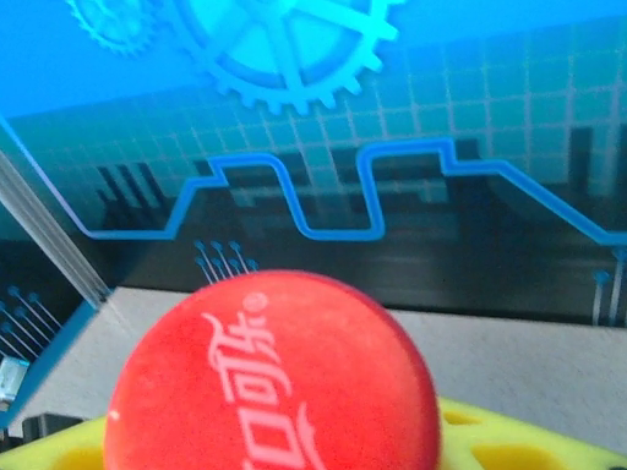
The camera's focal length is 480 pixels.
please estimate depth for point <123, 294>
0.98 m.
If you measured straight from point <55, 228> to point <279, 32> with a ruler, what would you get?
0.65 m.
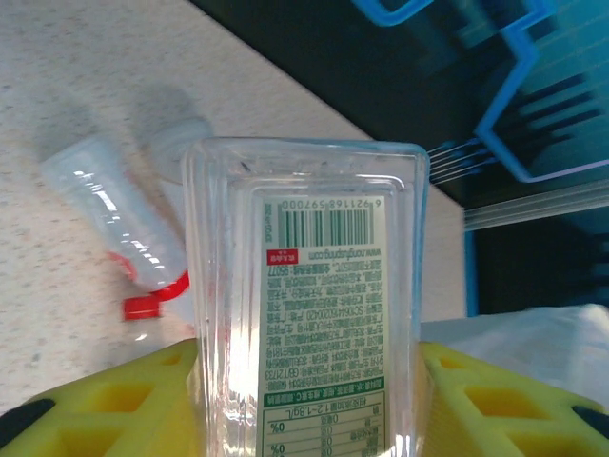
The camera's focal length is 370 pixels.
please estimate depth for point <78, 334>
0.30 m.
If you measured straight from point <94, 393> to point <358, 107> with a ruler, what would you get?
0.57 m.
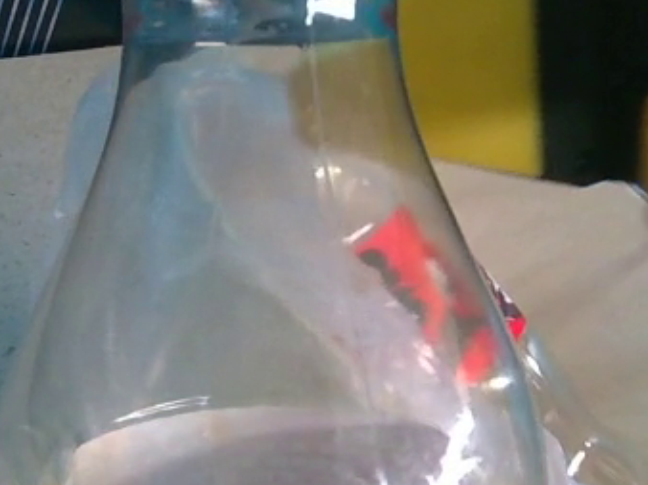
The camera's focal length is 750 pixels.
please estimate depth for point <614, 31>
0.17 m.
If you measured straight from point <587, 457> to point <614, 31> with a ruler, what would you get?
0.19 m.
